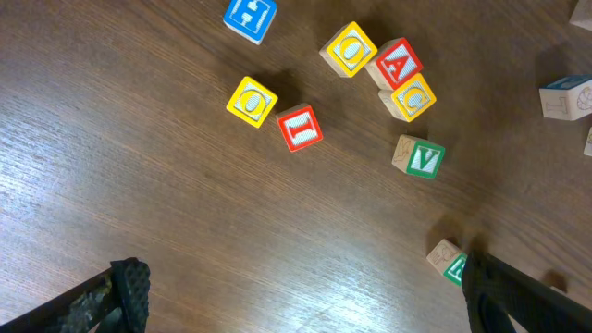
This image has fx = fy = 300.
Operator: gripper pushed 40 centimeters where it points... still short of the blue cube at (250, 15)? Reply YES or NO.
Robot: NO
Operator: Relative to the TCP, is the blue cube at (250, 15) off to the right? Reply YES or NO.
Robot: NO
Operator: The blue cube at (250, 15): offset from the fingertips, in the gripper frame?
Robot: left: 3.3 centimeters, then up: 7.6 centimeters, then forward: 17.3 centimeters
